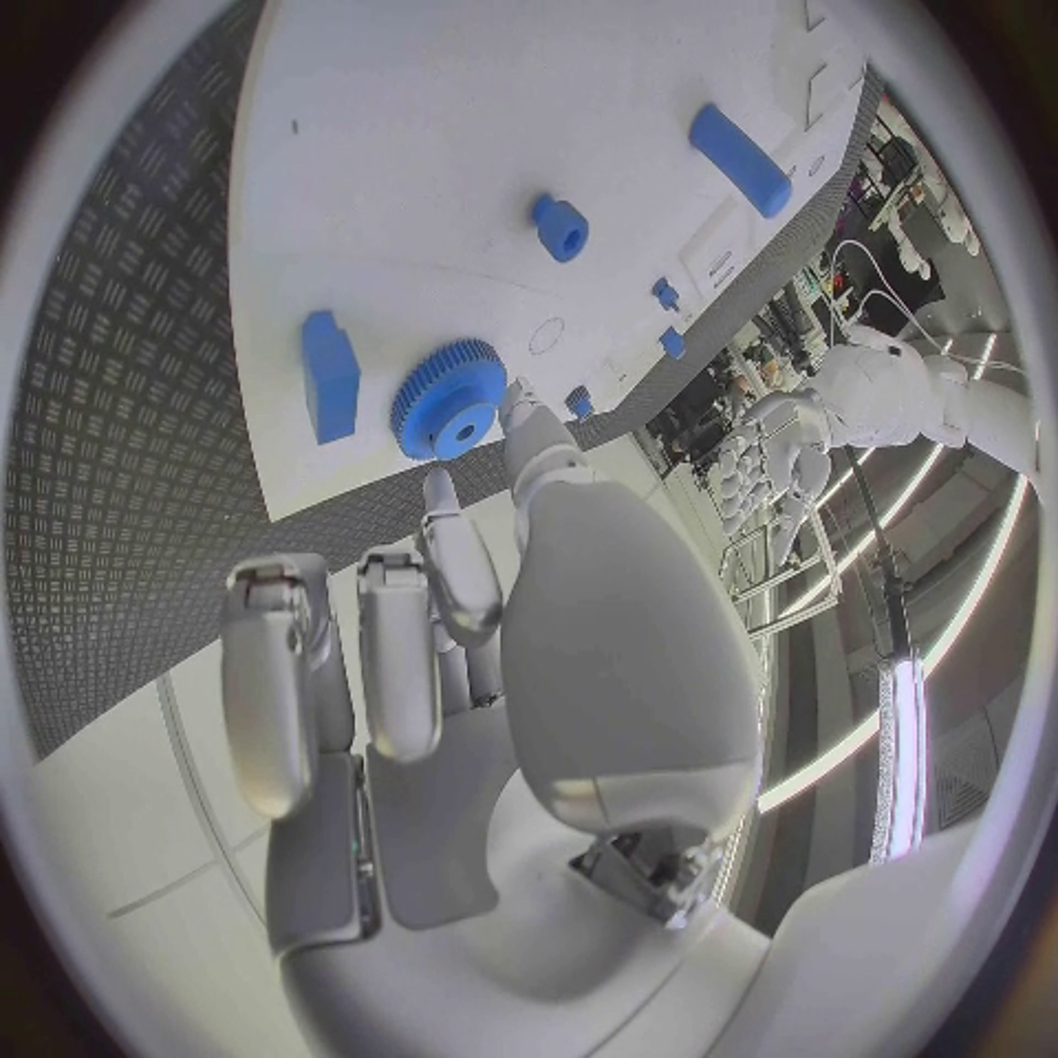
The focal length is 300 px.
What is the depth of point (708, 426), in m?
1.680
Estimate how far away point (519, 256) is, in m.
0.094
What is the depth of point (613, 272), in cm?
13.3
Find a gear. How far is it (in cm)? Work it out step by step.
Location: (448, 400)
Edge pixels: (396, 437), (502, 366)
Span in pixels = √((502 − 396)² + (437 − 366)²) = 128 px
Real span ≈ 5.5 cm
Distance = focal length × real span ÷ span in pixels = 300 × 5.5 ÷ 128 = 12.9 cm
